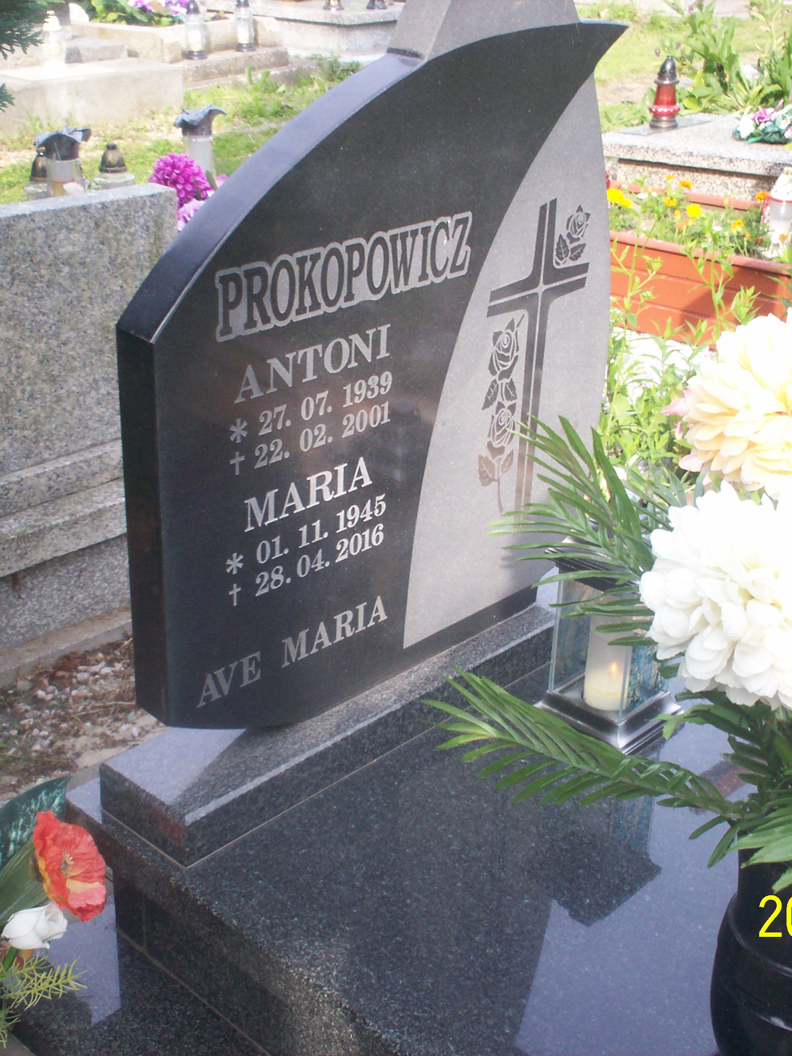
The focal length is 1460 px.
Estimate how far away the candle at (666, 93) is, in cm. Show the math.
Endpoints: (672, 57), (660, 130)
Physical size ≈ 28.2 cm
Size in pixels = √((672 − 660)² + (130 − 57)²) = 74 px
Depth = focal length × physical size ÷ size in pixels = 1460 × 28.2 ÷ 74 = 556.4 cm
